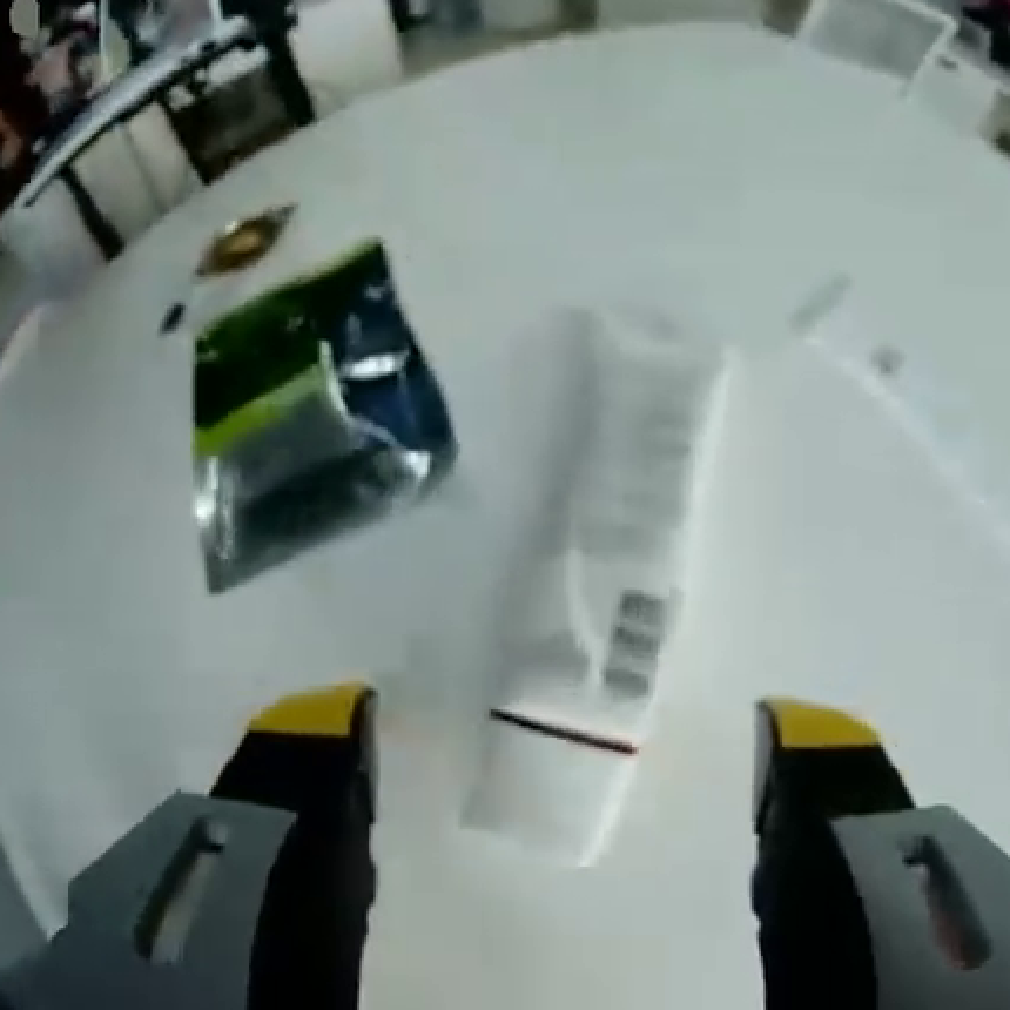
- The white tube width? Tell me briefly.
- Edge to edge, the white tube spans 4.1 centimetres.
